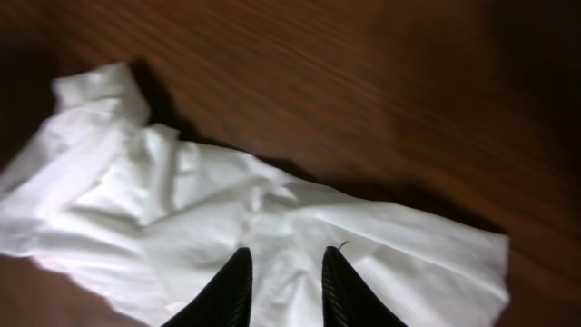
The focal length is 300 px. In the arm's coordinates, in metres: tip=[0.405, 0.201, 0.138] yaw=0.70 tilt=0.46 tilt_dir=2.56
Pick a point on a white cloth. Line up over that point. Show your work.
White cloth: at (133, 205)
Where the gripper would land: (313, 207)
Offset right in the image ~ -0.150 m
Offset up in the image ~ -0.001 m
Image right, in the arm's axes = (cos(yaw), sin(yaw)) = (cos(0.70), sin(0.70)) = (0.765, 0.644)
Image up, in the arm's axes = (-sin(yaw), cos(yaw)) = (-0.644, 0.765)
Move = offset right * image right + offset up * image up = -0.150 * (0.765, 0.644) + (-0.001) * (-0.644, 0.765) = (-0.114, -0.097) m
Goal = tip + move = (0.405, 0.201) + (-0.114, -0.097) = (0.291, 0.104) m
Distance to move = sqrt((-0.114)**2 + (-0.097)**2) = 0.150 m
Lined up to begin with (within 0.02 m)? 0.150 >= 0.02, so no
